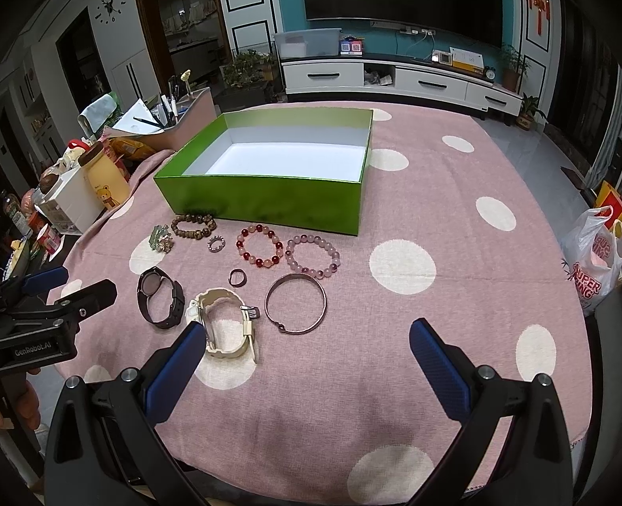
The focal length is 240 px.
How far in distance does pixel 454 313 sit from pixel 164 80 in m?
2.981

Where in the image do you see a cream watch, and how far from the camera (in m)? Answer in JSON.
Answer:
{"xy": [230, 328], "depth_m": 0.218}

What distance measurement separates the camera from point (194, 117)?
469 mm

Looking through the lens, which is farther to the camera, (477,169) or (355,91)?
(355,91)

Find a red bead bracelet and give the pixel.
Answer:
(260, 246)

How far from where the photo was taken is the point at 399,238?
0.864 feet

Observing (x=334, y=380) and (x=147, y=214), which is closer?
(x=334, y=380)

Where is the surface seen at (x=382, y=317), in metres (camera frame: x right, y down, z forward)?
(0.066, 0.059, 0.211)

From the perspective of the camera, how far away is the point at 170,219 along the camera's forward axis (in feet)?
1.066

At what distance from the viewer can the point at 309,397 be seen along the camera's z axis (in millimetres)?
175

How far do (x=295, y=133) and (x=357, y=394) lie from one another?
39.8 centimetres

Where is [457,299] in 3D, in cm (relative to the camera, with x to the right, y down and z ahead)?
(14.7, 4.6, 21.1)

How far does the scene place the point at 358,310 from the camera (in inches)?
8.61

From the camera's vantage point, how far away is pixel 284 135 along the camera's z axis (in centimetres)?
40.0

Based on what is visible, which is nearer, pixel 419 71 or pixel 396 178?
pixel 396 178

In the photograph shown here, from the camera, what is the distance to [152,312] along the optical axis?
23.3 centimetres

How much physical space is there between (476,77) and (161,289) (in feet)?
7.389

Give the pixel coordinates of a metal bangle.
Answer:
(296, 309)

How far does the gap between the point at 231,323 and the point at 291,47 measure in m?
1.896

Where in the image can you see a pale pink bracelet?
[313,257]

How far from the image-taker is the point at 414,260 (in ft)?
0.801
